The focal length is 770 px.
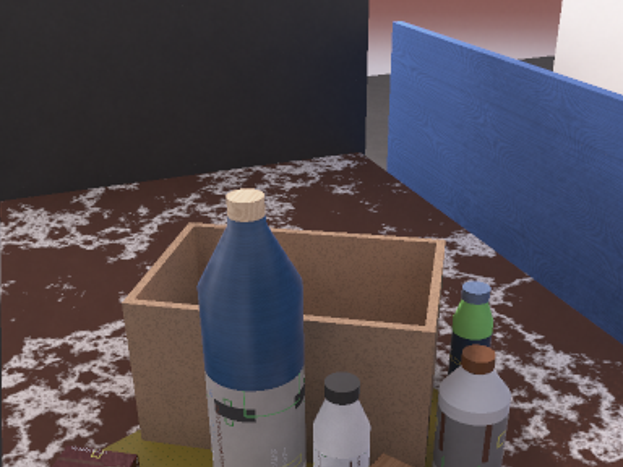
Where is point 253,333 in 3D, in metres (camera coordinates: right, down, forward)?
(-0.046, 0.080, 0.605)

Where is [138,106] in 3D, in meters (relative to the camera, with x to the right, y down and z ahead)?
(-0.333, -0.242, 1.487)

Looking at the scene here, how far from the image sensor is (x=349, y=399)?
632mm

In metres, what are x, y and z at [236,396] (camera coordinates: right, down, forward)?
(-0.063, 0.137, 0.632)

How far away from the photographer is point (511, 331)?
1009 millimetres

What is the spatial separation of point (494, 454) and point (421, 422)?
0.241 ft

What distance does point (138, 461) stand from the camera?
74.7cm

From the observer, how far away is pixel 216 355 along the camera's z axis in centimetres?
62.5

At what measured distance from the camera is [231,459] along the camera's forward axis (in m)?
0.66

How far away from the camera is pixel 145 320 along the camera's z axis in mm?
739

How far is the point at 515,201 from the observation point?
1295 mm

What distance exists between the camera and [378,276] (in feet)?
2.90

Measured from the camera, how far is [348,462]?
646 mm
